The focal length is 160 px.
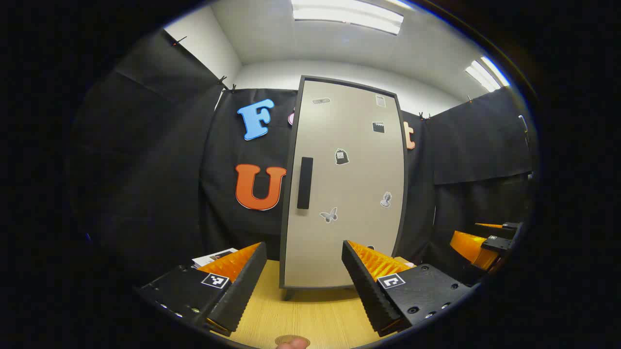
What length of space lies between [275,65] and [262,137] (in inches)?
36.72

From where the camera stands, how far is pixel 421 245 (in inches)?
34.07

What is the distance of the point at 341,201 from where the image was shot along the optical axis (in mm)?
409

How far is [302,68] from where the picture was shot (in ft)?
3.647

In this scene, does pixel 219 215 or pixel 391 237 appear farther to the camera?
pixel 219 215

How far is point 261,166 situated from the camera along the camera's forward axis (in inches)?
34.65

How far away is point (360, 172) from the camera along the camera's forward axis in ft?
1.382

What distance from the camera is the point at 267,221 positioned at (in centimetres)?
81.2

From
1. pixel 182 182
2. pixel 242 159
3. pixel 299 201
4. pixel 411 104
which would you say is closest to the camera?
pixel 299 201

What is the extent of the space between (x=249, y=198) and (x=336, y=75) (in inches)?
53.47

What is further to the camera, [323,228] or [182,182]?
[182,182]

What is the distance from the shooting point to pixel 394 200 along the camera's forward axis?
419 mm

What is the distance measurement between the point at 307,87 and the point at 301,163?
1.021 ft

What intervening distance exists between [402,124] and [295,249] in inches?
22.67

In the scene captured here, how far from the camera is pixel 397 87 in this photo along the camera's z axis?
1.102 metres

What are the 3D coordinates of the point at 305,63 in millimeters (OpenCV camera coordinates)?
(-32, -1242, 1128)

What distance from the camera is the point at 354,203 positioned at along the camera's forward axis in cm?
41.1

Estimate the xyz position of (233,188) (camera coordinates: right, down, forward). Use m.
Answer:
(-0.445, 0.086, 0.829)

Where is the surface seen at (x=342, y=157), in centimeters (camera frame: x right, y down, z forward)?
(9.2, -5.9, 42.3)

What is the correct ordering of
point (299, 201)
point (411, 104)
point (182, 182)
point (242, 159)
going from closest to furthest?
1. point (299, 201)
2. point (182, 182)
3. point (242, 159)
4. point (411, 104)

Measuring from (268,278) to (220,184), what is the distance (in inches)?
25.56

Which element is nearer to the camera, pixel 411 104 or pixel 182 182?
pixel 182 182

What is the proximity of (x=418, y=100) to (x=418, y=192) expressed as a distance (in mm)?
1076
